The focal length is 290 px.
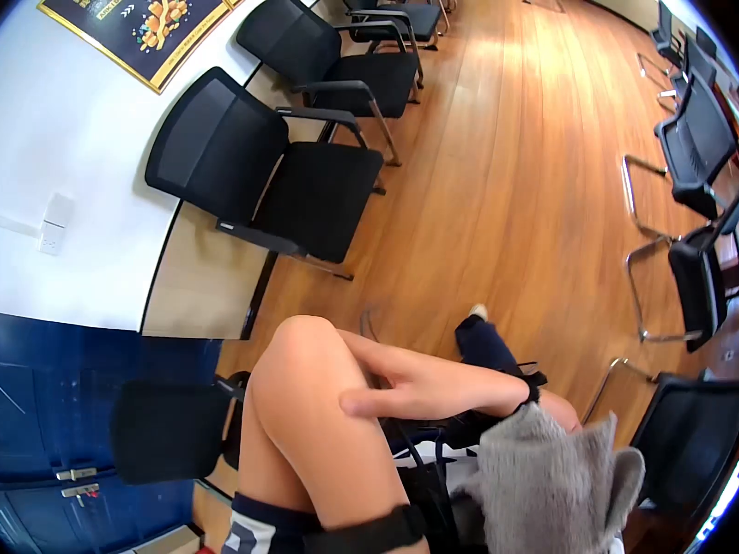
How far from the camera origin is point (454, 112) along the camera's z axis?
1432mm

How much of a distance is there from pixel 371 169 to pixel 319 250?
376mm

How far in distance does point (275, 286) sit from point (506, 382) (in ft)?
4.743

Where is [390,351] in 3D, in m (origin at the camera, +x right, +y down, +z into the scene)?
(0.016, 0.056, 0.209)

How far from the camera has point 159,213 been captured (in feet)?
2.657

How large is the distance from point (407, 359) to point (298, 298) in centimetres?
132.5

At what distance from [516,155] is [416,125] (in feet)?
1.970

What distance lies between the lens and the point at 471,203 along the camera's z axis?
1.352m

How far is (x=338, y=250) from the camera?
104.7 centimetres

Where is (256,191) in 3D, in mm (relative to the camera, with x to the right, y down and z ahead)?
(-481, -372, 1121)

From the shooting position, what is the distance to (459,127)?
142.5 centimetres

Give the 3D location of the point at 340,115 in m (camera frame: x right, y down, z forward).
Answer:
(-0.098, -0.599, 0.933)

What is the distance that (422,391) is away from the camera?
18.0 centimetres

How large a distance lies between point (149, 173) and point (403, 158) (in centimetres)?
127.0

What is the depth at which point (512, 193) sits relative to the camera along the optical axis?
1.300 m

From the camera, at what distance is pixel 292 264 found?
148.2cm

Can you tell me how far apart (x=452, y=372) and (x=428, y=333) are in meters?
1.151

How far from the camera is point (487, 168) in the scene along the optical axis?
1.368 m
